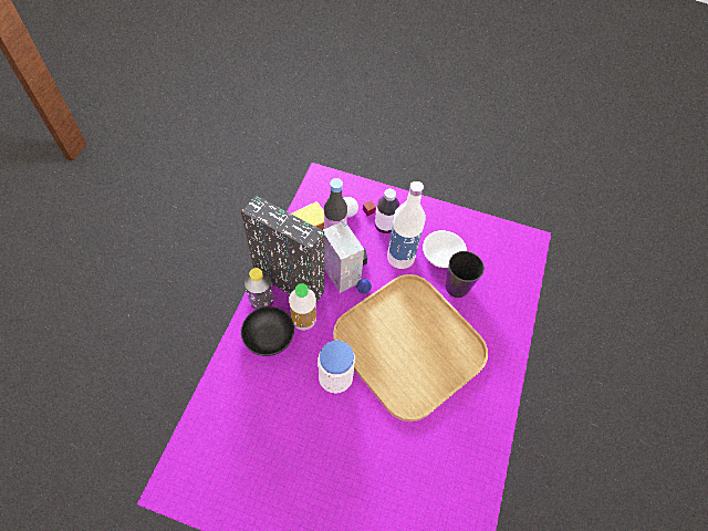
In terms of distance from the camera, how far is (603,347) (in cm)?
234.9

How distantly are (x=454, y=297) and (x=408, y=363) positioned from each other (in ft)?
0.746

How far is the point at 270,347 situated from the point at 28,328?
149.6cm

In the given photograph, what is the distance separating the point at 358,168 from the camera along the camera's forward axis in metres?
2.807

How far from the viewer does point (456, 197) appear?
2.739m

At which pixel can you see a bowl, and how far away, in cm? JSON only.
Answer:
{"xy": [267, 331], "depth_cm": 135.3}

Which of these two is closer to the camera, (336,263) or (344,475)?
(344,475)

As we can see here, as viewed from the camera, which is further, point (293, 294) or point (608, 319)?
point (608, 319)

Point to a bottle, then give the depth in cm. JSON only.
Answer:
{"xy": [386, 211], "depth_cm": 144.1}

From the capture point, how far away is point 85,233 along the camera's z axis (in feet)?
8.294

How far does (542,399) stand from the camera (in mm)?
2218

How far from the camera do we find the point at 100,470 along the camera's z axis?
2.003 metres

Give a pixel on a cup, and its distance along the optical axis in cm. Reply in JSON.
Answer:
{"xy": [464, 270], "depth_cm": 143.0}

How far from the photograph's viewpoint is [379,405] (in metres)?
1.274

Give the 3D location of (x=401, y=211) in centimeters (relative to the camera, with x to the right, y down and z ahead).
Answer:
(11.2, -12.8, 130.2)

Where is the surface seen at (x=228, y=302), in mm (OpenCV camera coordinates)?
(-548, 162, 2380)

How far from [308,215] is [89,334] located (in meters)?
1.321

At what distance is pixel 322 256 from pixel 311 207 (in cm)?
29.5

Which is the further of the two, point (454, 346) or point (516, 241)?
point (516, 241)

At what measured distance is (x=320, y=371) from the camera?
47.72 inches
